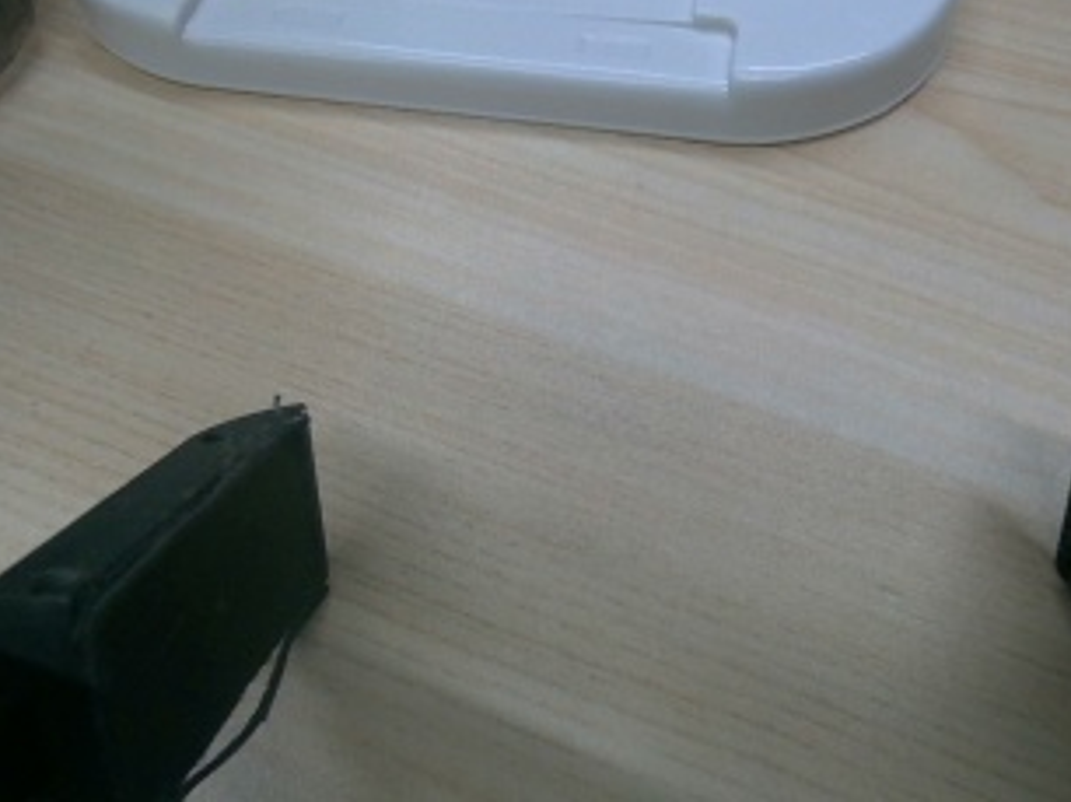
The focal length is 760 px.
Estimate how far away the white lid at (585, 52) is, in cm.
13.4
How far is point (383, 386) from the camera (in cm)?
11.0
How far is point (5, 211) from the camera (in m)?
0.125
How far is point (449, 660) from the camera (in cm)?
9.3
